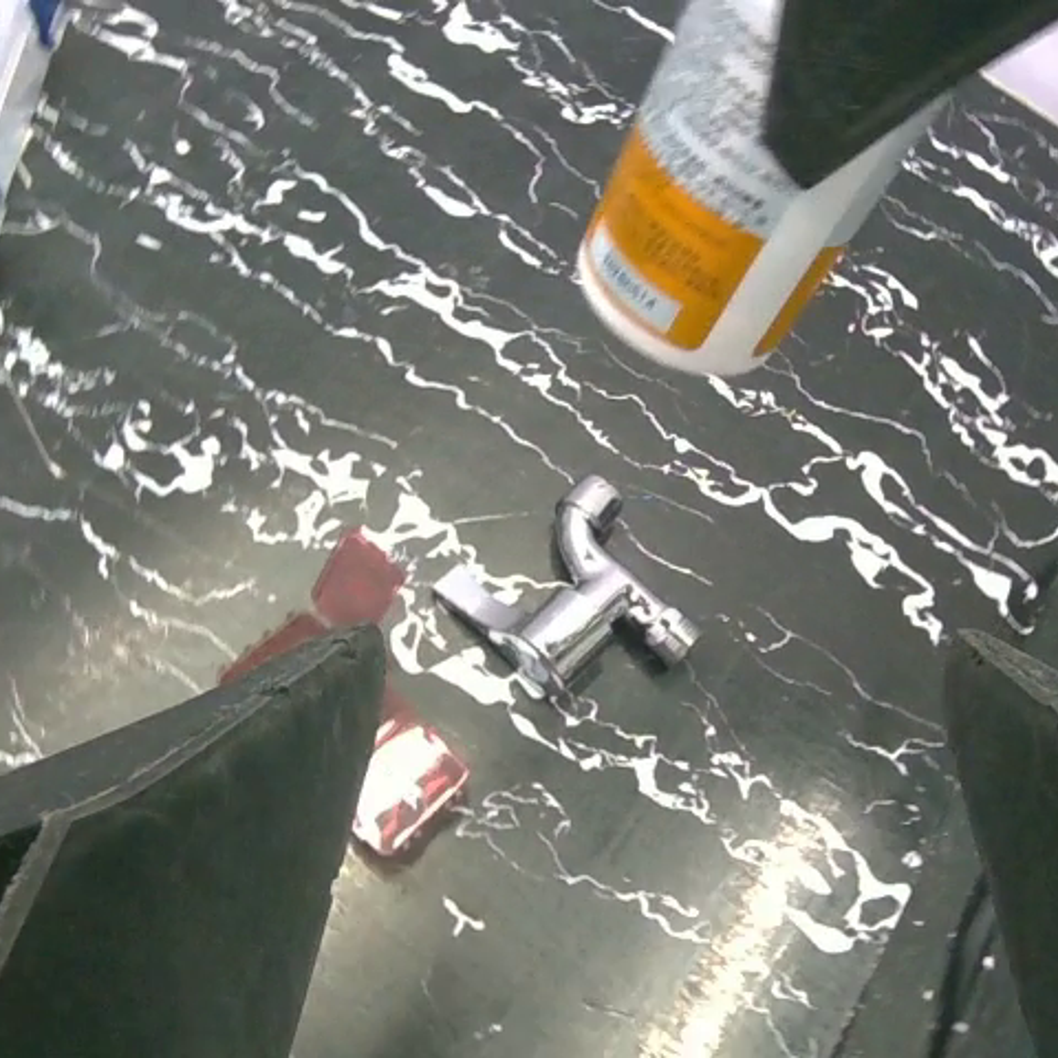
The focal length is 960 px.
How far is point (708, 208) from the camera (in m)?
0.17
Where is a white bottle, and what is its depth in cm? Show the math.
Pixel: (715, 243)
Opposite edges: (633, 130), (838, 255)
Apparent size = sqrt((838 - 633)^2 + (255 - 130)^2) = 240 px
Actual size ≈ 4.6 cm
Distance from the camera = focal length * actual size / apparent size = 960 * 4.6 / 240 = 18.4 cm
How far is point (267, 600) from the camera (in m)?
0.35
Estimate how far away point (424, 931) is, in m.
0.31
